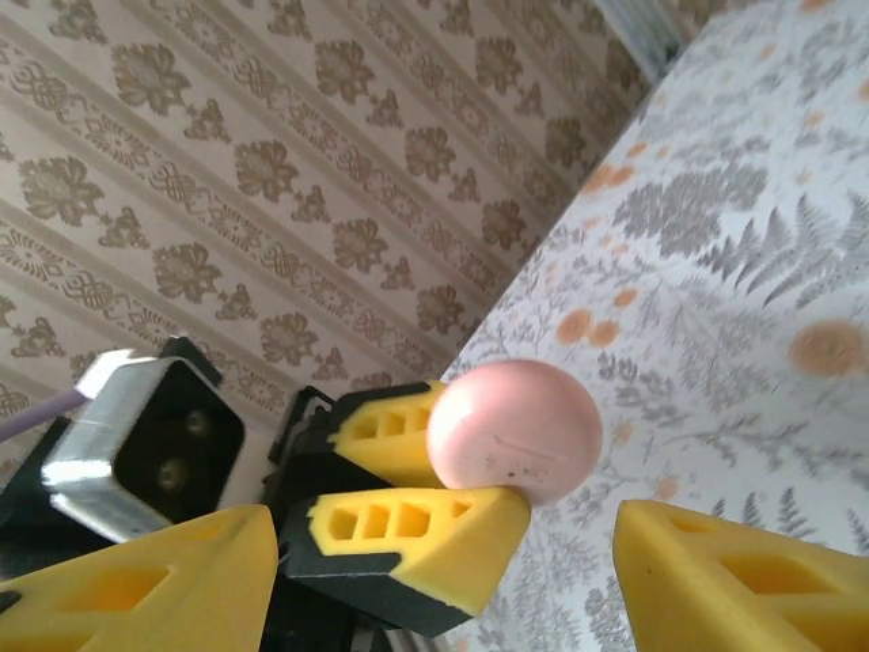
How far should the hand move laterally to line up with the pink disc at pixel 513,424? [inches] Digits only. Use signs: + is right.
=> 0.7
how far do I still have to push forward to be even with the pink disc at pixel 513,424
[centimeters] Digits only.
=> 4.3
